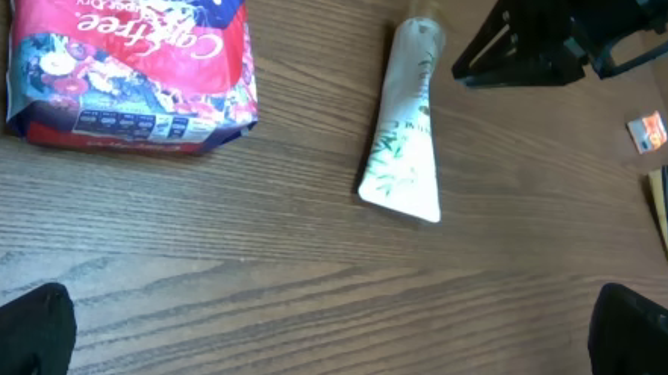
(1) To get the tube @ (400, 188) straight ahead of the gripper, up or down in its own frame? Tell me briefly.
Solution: It's down.
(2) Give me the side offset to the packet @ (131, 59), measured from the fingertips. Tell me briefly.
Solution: Around 10.0 cm left.
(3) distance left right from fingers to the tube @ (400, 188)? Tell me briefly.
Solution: 6.3 cm right to line up with the tube @ (400, 188).
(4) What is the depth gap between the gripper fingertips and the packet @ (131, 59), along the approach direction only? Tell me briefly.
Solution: 17.8 cm forward.
